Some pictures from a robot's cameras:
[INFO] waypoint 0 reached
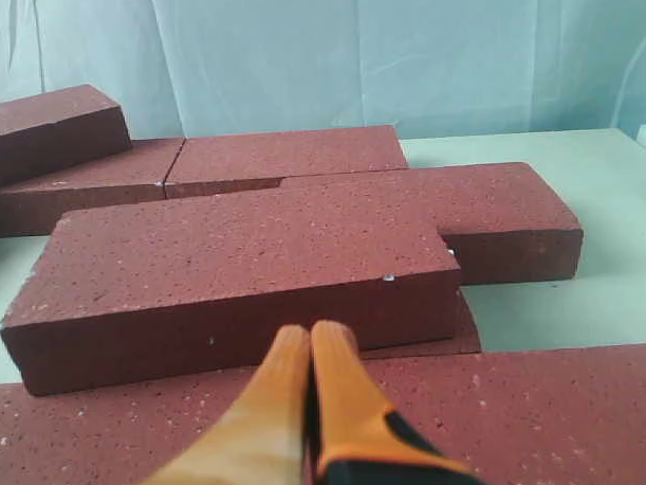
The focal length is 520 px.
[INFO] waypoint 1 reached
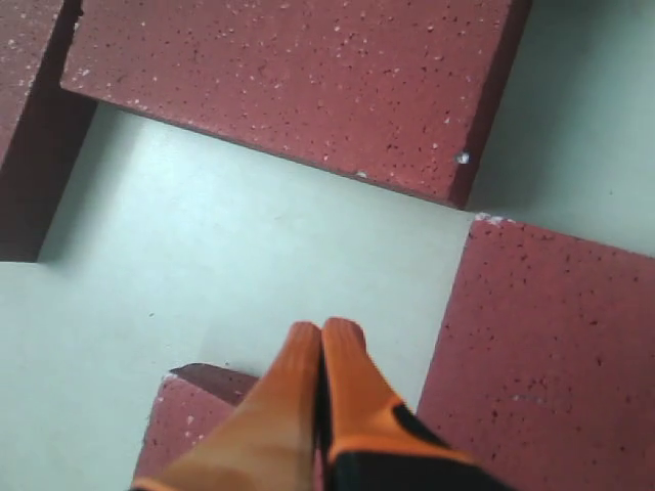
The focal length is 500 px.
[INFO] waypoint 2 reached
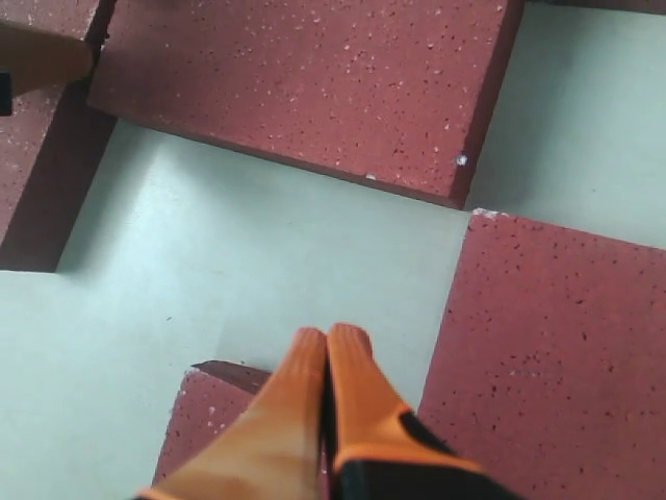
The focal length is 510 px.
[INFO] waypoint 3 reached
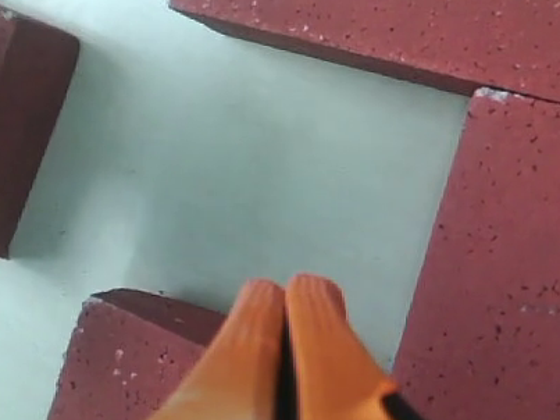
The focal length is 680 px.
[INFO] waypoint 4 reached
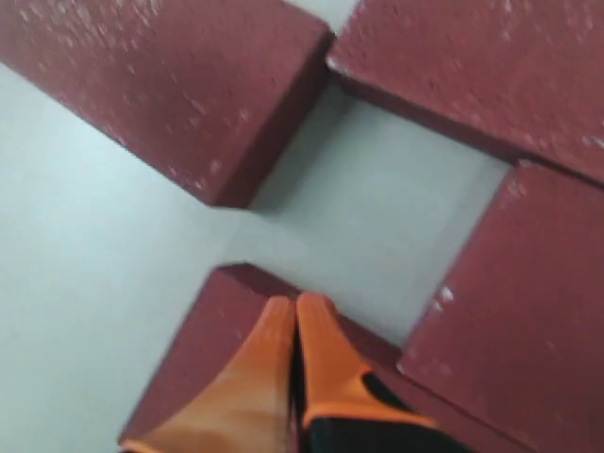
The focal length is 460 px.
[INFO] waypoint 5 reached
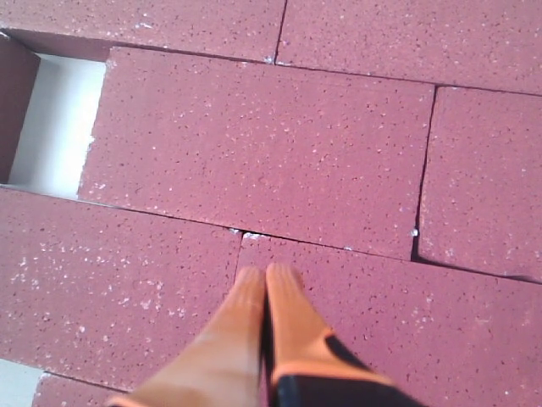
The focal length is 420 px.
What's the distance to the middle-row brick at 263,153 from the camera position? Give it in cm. About 29.1 cm.
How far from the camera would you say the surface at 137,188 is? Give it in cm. About 30.2 cm.
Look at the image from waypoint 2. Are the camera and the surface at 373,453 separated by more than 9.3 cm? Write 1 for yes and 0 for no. 0
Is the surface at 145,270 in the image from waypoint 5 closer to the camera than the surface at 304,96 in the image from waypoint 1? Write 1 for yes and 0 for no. 0
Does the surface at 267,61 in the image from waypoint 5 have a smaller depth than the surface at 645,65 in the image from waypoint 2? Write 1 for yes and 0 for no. 0
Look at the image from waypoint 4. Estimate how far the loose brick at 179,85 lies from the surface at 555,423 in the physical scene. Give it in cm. About 24.1 cm.
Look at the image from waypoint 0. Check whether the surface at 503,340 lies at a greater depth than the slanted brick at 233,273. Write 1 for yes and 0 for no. 1
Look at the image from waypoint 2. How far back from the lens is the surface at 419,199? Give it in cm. About 27.9 cm.
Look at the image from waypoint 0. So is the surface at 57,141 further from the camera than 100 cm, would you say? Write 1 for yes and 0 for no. 0
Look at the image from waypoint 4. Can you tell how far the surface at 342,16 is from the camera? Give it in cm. About 28.9 cm.
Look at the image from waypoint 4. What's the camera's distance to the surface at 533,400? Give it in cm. About 20.8 cm.
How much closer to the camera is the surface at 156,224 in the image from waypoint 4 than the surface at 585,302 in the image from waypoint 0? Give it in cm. 7.9 cm.
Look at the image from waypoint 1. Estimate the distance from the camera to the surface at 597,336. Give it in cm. About 18.2 cm.
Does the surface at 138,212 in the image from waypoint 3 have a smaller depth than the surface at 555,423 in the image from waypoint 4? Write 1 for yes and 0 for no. 0
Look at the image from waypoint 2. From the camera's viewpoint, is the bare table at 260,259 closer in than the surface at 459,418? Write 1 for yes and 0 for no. 0
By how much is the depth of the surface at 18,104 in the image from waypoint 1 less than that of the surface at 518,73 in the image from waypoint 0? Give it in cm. 34.6 cm.
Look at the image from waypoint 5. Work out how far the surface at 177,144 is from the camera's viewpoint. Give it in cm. About 30.2 cm.
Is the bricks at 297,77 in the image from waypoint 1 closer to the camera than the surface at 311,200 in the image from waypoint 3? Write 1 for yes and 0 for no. 1
